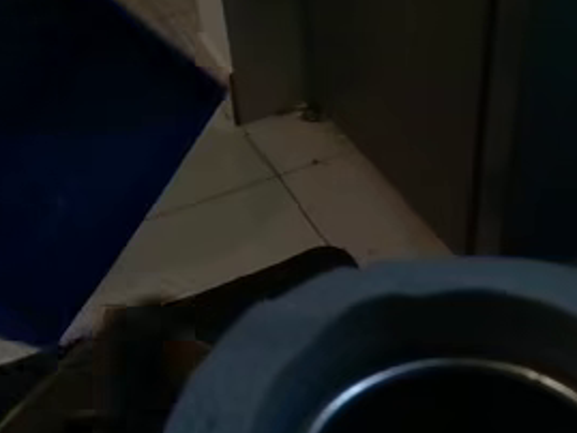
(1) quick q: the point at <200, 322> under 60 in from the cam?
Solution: yes
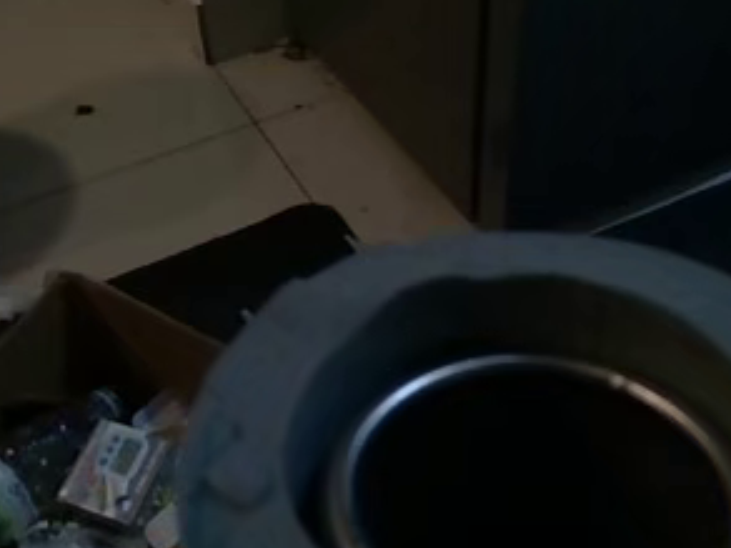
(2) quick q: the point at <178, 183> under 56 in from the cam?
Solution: yes
